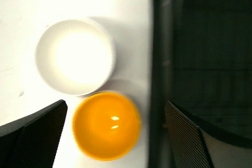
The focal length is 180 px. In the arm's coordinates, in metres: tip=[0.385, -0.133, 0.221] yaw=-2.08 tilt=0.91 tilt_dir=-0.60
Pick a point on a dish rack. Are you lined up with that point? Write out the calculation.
Dish rack: at (207, 62)
Where the gripper would land if it went straight down: (108, 95)
Offset right in the picture: about 0.195 m
Offset up in the picture: about 0.064 m
Picture right, in the arm's axes = (cos(yaw), sin(yaw)) = (cos(-2.08), sin(-2.08)) = (-0.487, -0.873)
Picture up, in the arm's axes = (-sin(yaw), cos(yaw)) = (0.873, -0.487)
Move = offset right * picture right + offset up * picture up = 0.195 * (-0.487, -0.873) + 0.064 * (0.873, -0.487) = (-0.039, -0.201) m
Goal = tip + move = (0.385, -0.133) + (-0.039, -0.201) = (0.346, -0.334) m
Distance to move = sqrt((-0.039)^2 + (-0.201)^2) = 0.205 m
Lined up (within 0.02 m)? 0.205 >= 0.02, so no
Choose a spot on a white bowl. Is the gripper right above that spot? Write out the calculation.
White bowl: at (75, 56)
Where the gripper would land if it went straight down: (108, 95)
Offset right in the picture: about -0.061 m
Offset up in the picture: about 0.071 m
Picture right, in the arm's axes = (cos(yaw), sin(yaw)) = (cos(-2.08), sin(-2.08)) = (-0.487, -0.873)
Picture up, in the arm's axes = (-sin(yaw), cos(yaw)) = (0.873, -0.487)
Move = offset right * picture right + offset up * picture up = -0.061 * (-0.487, -0.873) + 0.071 * (0.873, -0.487) = (0.092, 0.019) m
Goal = tip + move = (0.385, -0.133) + (0.092, 0.019) = (0.477, -0.114) m
Distance to move = sqrt(0.092^2 + 0.019^2) = 0.094 m
Lined up (within 0.02 m)? 0.094 >= 0.02, so no
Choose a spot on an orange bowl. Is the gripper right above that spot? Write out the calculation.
Orange bowl: at (106, 125)
Where the gripper would land if it went straight down: (108, 95)
Offset right in the picture: about -0.001 m
Offset up in the picture: about -0.056 m
Picture right, in the arm's axes = (cos(yaw), sin(yaw)) = (cos(-2.08), sin(-2.08)) = (-0.487, -0.873)
Picture up, in the arm's axes = (-sin(yaw), cos(yaw)) = (0.873, -0.487)
Move = offset right * picture right + offset up * picture up = -0.001 * (-0.487, -0.873) + (-0.056) * (0.873, -0.487) = (-0.048, 0.028) m
Goal = tip + move = (0.385, -0.133) + (-0.048, 0.028) = (0.337, -0.105) m
Distance to move = sqrt((-0.048)^2 + 0.028^2) = 0.056 m
Lined up (within 0.02 m)? 0.056 >= 0.02, so no
